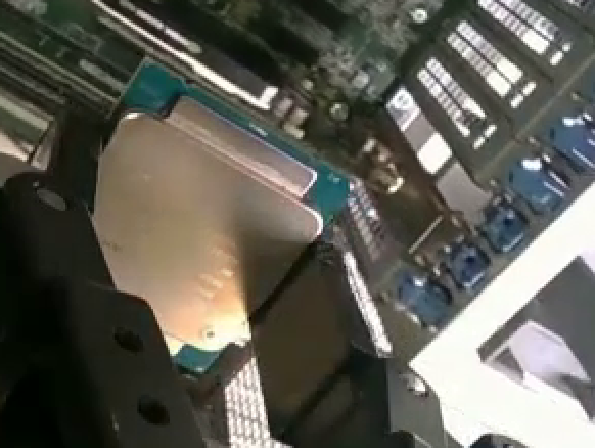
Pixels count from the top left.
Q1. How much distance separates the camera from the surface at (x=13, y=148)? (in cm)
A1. 39.2 centimeters

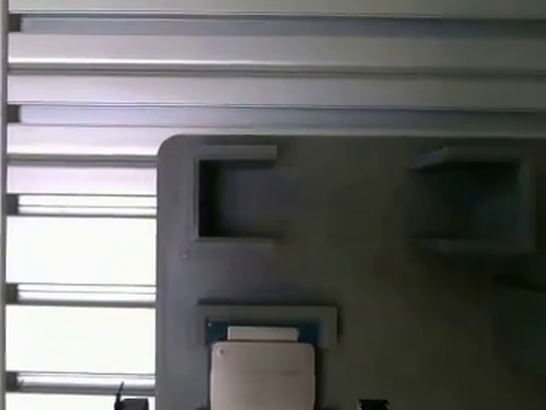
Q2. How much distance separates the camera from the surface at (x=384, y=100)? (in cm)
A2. 26.1 centimeters

